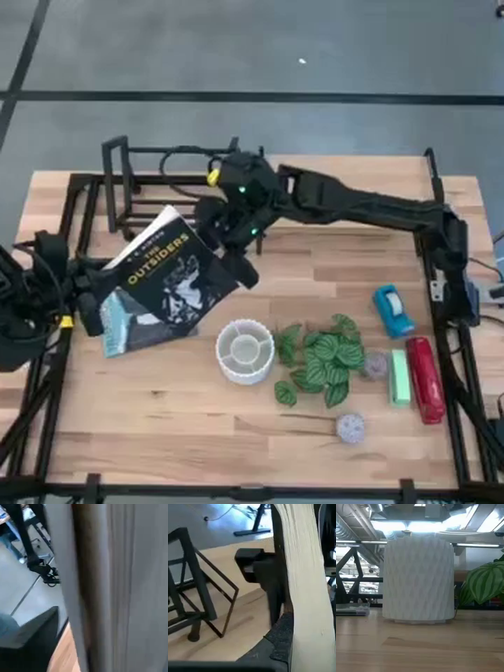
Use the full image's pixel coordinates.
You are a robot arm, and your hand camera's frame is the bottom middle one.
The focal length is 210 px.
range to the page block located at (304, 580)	9 cm
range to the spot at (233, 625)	64 cm
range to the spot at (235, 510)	376 cm
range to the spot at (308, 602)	9 cm
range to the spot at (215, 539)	287 cm
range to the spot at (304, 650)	8 cm
